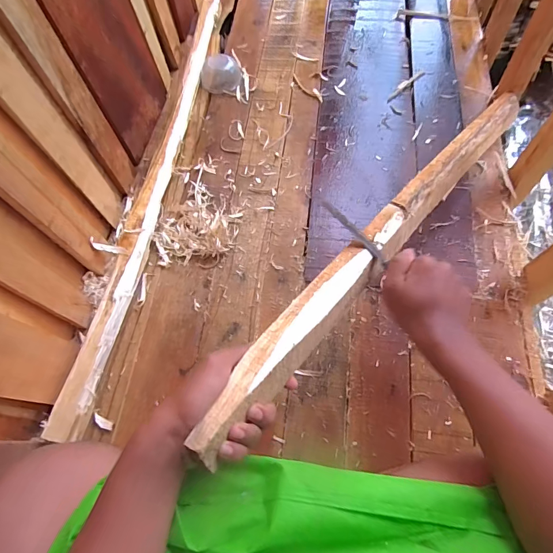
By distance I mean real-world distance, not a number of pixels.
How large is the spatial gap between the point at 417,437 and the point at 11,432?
0.548 meters

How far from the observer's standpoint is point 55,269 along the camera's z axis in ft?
1.739

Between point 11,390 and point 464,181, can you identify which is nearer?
point 11,390

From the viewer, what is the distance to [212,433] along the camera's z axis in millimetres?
288

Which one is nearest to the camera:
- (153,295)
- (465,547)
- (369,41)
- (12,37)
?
(465,547)

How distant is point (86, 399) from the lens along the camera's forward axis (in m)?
0.503

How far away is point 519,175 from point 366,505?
0.606 m

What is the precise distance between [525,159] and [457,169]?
0.151 meters

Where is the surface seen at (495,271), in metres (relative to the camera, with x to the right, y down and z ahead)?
(0.359, -0.009, 0.598)

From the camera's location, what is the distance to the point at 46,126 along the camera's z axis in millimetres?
488

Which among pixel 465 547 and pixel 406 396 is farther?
pixel 406 396

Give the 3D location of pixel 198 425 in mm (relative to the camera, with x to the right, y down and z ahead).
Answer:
(-63, 120, 293)

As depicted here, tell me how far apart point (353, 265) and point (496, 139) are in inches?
18.98

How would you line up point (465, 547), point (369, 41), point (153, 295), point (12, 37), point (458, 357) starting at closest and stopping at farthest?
1. point (465, 547)
2. point (458, 357)
3. point (12, 37)
4. point (153, 295)
5. point (369, 41)

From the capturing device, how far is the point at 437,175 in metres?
0.535

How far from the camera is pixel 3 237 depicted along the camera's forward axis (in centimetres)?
43.7

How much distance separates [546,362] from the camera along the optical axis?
3.322 feet

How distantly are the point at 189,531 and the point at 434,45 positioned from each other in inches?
39.49

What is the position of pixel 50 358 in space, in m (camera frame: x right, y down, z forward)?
(-0.311, 0.113, 0.500)

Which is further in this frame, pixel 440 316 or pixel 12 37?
pixel 12 37

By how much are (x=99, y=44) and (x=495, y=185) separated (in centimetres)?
71.8

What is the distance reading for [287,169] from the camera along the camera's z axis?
2.332 feet

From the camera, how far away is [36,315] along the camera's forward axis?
0.508m
